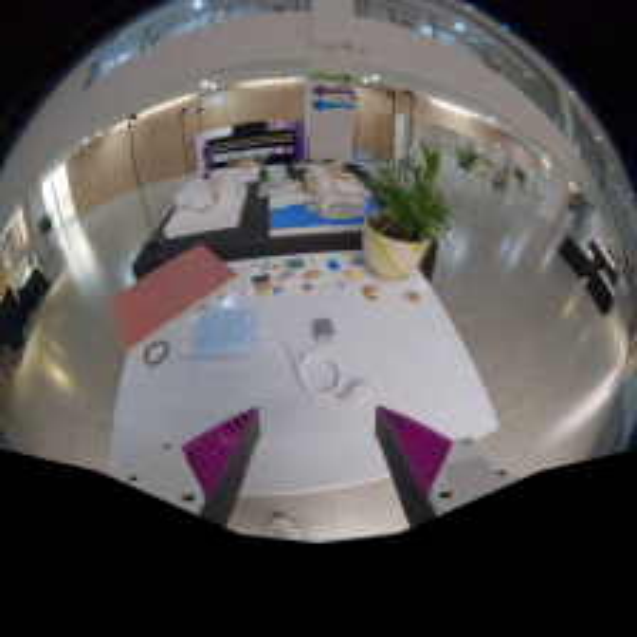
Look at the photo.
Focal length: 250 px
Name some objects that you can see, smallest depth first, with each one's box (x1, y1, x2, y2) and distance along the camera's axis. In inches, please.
1. light blue power strip: [182, 310, 259, 358]; 19.4 in
2. potted green plant: [361, 145, 449, 282]; 20.0 in
3. small brown sticker: [404, 290, 421, 304]; 25.1 in
4. small brown sticker: [361, 287, 378, 301]; 25.2 in
5. red book: [114, 245, 239, 350]; 26.1 in
6. sticker sheet: [245, 256, 364, 299]; 26.4 in
7. potted green plant: [452, 145, 486, 191]; 140.9 in

